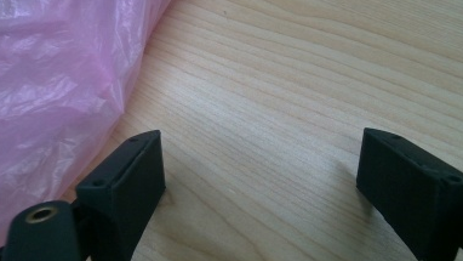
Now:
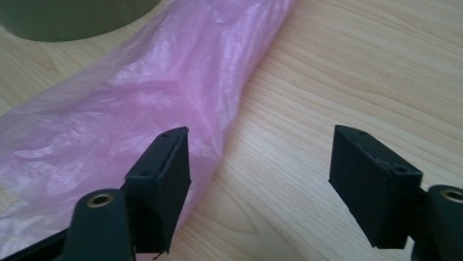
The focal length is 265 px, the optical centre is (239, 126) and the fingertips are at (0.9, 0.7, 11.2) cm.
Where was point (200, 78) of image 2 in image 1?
[95, 13]
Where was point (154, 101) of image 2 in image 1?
[28, 48]
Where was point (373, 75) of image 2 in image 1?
out of view
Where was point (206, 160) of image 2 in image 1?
[99, 117]
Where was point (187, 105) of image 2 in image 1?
[79, 50]
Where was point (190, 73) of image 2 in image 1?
[83, 8]
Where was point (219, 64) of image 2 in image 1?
out of view
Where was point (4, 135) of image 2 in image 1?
out of view
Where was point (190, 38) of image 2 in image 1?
out of view
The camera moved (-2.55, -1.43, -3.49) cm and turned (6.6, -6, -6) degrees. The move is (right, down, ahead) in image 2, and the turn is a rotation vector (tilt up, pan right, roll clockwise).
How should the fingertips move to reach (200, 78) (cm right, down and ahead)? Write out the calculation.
In image 1: (95, 13)
Lens distortion: small
Without the rotation = (95, 13) rotated by (-6.6, 6, 6) degrees = (144, 40)
Shift in x = 144 - 200 = -56 px
Pixels from centre = 144 - 239 = -95 px
Depth = (focal length · move right - pixels from centre · move ahead) / shift = (265 · (-2.55) - (-95) · (-3.49)) / (-56) = (-675.75 - 331.55) / (-56) = -1007.3 / (-56) = 18.0 cm
Right of the camera = (x - centre x) · depth / focal length = (200 - 239) · 18.0 / 265 = -2.6 cm
Down from the camera = (y - centre y) · depth / focal length = (78 - 126) · 18.0 / 265 = -3.3 cm
Offset = (right, down, depth) - fingertips = (-2.6, -3.3, 18.0) - (0.9, 0.7, 11.2) = (-3.5, -4.0, 6.8) cm
Between the fingers? no
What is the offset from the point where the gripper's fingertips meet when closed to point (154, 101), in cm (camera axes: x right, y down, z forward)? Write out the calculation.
In image 1: (28, 48)
Lens distortion: small
Without the rotation = (28, 48) rotated by (-6.6, 6, 6) degrees = (82, 66)
Shift in x = 82 - 154 = -72 px
Pixels from centre = 82 - 239 = -157 px
Depth = (focal length · move right - pixels from centre · move ahead) / shift = (265 · (-2.55) - (-157) · (-3.49)) / (-72) = (-675.75 - 547.93) / (-72) = -1223.68 / (-72) = 17.0 cm
Right of the camera = (x - centre x) · depth / focal length = (154 - 239) · 17.0 / 265 = -5.5 cm
Down from the camera = (y - centre y) · depth / focal length = (101 - 126) · 17.0 / 265 = -1.6 cm
Offset = (right, down, depth) - fingertips = (-5.5, -1.6, 17.0) - (0.9, 0.7, 11.2) = (-6.4, -2.3, 5.8) cm
Between the fingers? no
